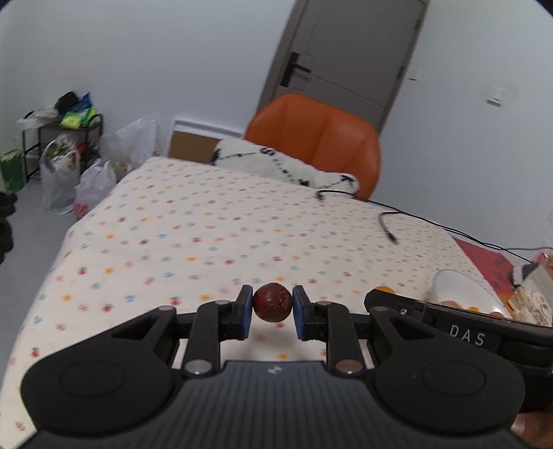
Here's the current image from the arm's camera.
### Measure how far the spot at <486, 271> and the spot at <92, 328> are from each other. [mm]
759

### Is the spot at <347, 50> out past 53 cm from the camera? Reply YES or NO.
YES

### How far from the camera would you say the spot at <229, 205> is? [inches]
14

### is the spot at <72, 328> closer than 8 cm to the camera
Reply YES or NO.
NO

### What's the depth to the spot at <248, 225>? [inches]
13

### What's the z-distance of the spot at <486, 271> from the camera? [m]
0.49

